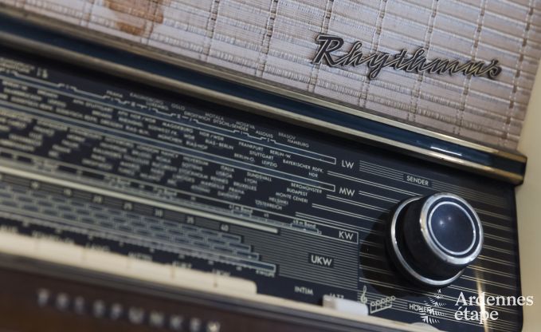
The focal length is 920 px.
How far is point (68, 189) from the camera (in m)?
0.401
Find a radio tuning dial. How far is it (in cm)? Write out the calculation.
Position in the image: (434, 238)
Edge pixels: (393, 262), (476, 213)
Span in the image = sqrt((476 - 393)**2 + (262 - 213)**2) = 96 px
Physical span ~ 4.5 cm
Depth = focal length * physical span / span in the image = 920 * 4.5 / 96 = 43.1 cm
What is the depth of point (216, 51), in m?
0.446
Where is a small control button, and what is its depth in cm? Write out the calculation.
Position in the image: (345, 306)
Edge pixels: (323, 300), (367, 311)
Span in the image = sqrt((367 - 323)**2 + (311 - 300)**2) = 45 px
Physical span ~ 2.1 cm
Depth = focal length * physical span / span in the image = 920 * 2.1 / 45 = 42.9 cm
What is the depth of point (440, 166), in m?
0.475
